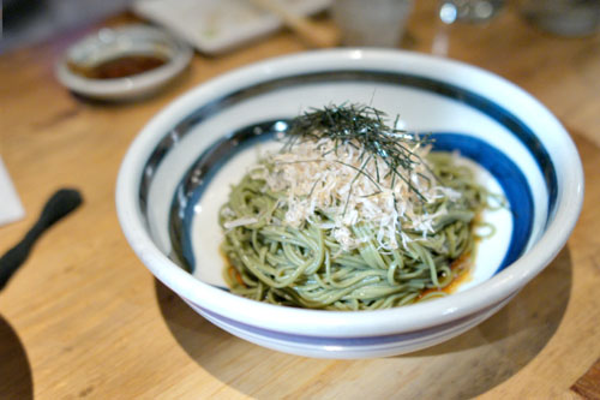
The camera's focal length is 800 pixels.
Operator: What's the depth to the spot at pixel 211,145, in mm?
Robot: ~424 mm
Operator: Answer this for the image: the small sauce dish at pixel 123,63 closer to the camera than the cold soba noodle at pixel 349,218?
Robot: Nope
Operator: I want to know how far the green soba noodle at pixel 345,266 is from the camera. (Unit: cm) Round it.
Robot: ~37 cm
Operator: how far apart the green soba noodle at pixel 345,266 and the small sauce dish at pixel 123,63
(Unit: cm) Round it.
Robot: ~26 cm
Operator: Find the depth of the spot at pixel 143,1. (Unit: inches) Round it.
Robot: ~25 in
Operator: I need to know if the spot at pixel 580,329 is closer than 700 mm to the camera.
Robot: Yep
